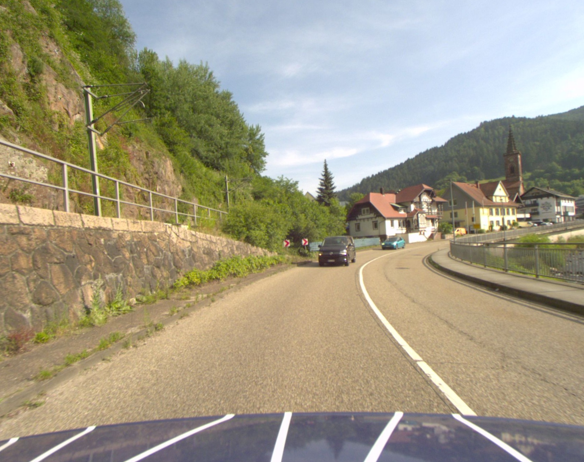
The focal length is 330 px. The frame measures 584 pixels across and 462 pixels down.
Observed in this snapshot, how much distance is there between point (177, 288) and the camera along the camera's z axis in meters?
9.88

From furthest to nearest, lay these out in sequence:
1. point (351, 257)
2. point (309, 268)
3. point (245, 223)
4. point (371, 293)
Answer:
point (351, 257) → point (309, 268) → point (245, 223) → point (371, 293)

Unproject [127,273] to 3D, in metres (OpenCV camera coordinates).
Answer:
(-4.05, 1.06, 8.01)

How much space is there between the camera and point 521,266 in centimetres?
1207

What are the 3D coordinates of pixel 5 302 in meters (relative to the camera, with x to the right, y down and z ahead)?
(-4.11, 1.03, 4.60)

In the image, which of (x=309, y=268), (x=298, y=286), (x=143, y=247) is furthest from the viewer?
(x=309, y=268)

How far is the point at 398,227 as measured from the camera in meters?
60.0

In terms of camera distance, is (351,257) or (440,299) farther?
(351,257)

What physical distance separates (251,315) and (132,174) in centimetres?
1932

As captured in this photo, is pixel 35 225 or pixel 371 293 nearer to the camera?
pixel 35 225

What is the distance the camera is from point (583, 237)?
76.7 metres

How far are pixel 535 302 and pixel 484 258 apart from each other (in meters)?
7.67

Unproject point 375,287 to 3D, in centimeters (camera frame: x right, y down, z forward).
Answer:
(309, 212, 1210)

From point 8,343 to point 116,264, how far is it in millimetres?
3525

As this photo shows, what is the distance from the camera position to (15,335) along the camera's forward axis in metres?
4.55

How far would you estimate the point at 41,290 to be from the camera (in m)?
5.30

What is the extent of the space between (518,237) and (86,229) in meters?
55.6

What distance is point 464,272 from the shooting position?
15472 millimetres

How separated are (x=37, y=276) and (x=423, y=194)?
65211 mm

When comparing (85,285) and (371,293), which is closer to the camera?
(85,285)

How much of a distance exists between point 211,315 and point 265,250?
12.9 meters

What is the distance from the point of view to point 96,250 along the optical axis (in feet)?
23.5

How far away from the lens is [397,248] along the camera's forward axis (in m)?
42.8
